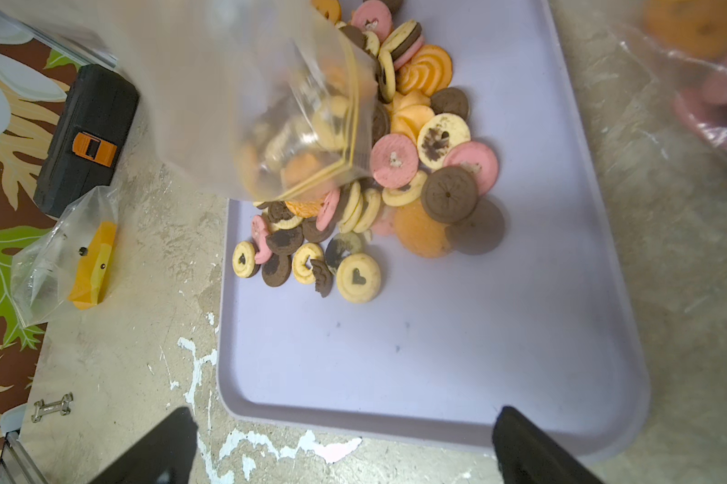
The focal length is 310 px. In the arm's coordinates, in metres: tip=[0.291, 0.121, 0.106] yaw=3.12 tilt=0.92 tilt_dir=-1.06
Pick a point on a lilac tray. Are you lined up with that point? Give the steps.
Lilac tray: pixel (428, 347)
Spot straight below the gripper: (438, 394)
Error right in the picture ≈ -0.003 m
Error up in the picture ≈ 0.023 m
Picture right, in the arm's axes = (cos(yaw), sin(yaw)) = (cos(3.12), sin(3.12)) = (-1.000, 0.022)
Picture up, in the arm's axes = (-sin(yaw), cos(yaw)) = (-0.022, -1.000)
Move = error right × picture right + error up × picture up = -0.003 × (-1.000, 0.022) + 0.023 × (-0.022, -1.000) = (0.002, -0.023) m
Target = tip + move = (0.291, 0.121) + (0.002, -0.023) = (0.293, 0.098) m
Length of the move = √(0.002² + (-0.023)²) = 0.023 m
Lined up (within 0.02 m)? 0.023 ≥ 0.02, so no
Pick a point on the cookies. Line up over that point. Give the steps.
Cookies: pixel (395, 161)
Spot straight below the gripper: (438, 394)
Error right in the picture ≈ -0.009 m
Error up in the picture ≈ 0.127 m
Picture right, in the arm's axes = (cos(yaw), sin(yaw)) = (cos(3.12), sin(3.12)) = (-1.000, 0.022)
Picture up, in the arm's axes = (-sin(yaw), cos(yaw)) = (-0.022, -1.000)
Move = error right × picture right + error up × picture up = -0.009 × (-1.000, 0.022) + 0.127 × (-0.022, -1.000) = (0.006, -0.127) m
Target = tip + move = (0.291, 0.121) + (0.006, -0.127) = (0.297, -0.006) m
Length of the move = √(0.006² + (-0.127)²) = 0.127 m
Already lined up (within 0.02 m)? 0.127 ≥ 0.02, so no
